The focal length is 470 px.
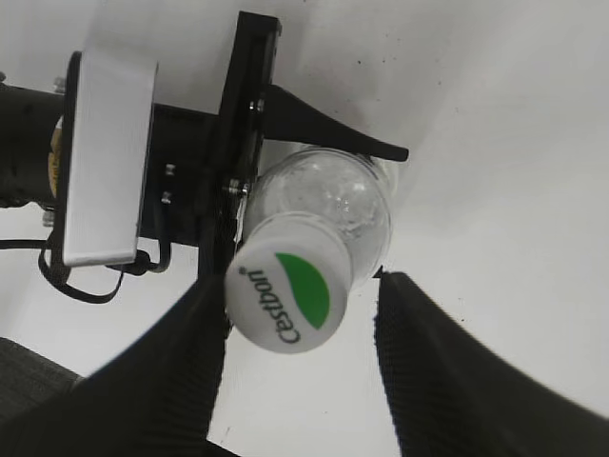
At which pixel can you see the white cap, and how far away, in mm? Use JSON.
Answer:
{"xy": [287, 296], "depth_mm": 114}

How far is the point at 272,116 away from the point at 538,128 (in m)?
0.154

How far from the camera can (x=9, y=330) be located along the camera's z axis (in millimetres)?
352

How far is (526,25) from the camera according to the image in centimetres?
25.2

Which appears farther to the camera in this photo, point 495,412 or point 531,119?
point 531,119

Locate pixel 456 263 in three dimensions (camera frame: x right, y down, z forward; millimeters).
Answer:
(92, 32, 287)

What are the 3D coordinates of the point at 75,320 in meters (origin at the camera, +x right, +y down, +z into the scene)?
(-0.167, 0.079, 0.340)

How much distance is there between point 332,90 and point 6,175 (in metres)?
0.174

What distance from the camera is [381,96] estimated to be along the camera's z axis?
0.898ft

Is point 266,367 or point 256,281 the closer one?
point 256,281

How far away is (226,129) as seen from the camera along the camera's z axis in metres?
0.207

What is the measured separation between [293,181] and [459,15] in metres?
0.153

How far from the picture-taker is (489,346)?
0.966 feet

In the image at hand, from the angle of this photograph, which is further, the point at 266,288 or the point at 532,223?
the point at 532,223

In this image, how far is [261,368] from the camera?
0.327 meters

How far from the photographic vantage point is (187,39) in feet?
0.935

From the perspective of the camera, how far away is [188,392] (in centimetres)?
8.8

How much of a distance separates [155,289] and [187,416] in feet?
0.826
